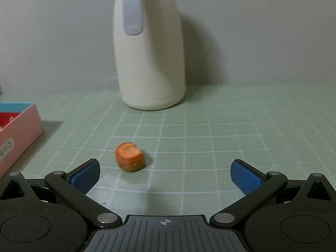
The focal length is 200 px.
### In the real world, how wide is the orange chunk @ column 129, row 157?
0.034 m

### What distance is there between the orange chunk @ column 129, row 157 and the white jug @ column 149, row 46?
0.175 m

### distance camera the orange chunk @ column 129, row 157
0.220 m

